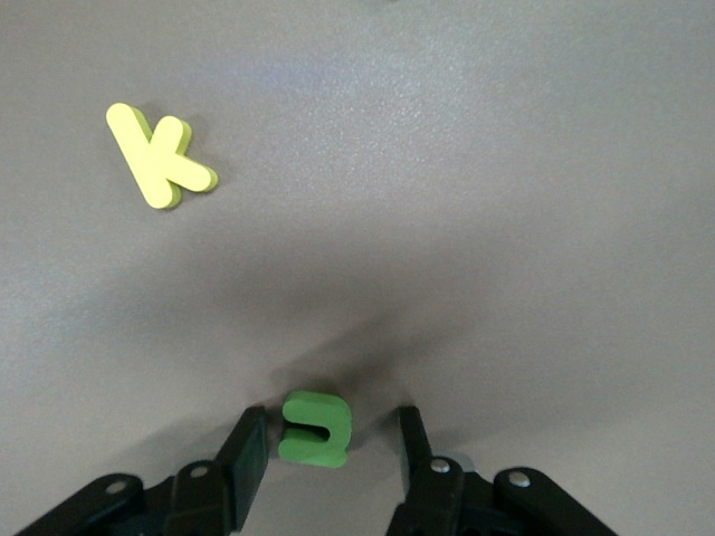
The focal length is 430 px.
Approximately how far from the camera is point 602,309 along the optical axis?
14.8 cm

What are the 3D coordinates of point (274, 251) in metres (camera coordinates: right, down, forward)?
(-0.028, -0.006, 0.144)

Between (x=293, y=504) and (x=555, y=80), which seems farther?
(x=293, y=504)

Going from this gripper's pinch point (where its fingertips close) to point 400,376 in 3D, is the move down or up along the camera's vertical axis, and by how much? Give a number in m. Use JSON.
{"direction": "up", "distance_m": 0.022}

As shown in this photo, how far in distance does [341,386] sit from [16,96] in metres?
0.141

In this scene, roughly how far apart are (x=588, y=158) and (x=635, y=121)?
0.73 inches

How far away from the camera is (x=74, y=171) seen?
0.458ft

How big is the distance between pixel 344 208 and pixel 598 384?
108mm

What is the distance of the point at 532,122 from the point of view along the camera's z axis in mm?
138

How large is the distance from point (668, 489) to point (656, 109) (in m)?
0.135

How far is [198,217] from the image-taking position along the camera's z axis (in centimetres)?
14.2

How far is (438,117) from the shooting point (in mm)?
138

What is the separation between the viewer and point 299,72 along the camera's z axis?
0.443ft

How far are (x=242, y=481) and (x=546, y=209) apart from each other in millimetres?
128

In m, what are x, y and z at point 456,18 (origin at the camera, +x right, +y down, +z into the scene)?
(0.030, -0.078, 0.133)

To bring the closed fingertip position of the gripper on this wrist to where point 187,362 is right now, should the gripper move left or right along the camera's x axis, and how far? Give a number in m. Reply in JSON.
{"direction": "left", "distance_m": 0.049}

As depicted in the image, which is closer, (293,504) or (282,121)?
(282,121)

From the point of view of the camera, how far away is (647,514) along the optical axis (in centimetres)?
16.0

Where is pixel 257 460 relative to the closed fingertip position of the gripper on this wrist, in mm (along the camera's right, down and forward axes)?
(-23, 4, -20)

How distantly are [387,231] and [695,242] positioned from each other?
0.341ft

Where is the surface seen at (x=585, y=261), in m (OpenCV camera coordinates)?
(0.076, -0.003, 0.145)

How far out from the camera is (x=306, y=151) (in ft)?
0.456

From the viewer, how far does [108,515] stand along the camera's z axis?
9.7 centimetres

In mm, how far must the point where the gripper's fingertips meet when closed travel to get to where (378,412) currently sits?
23
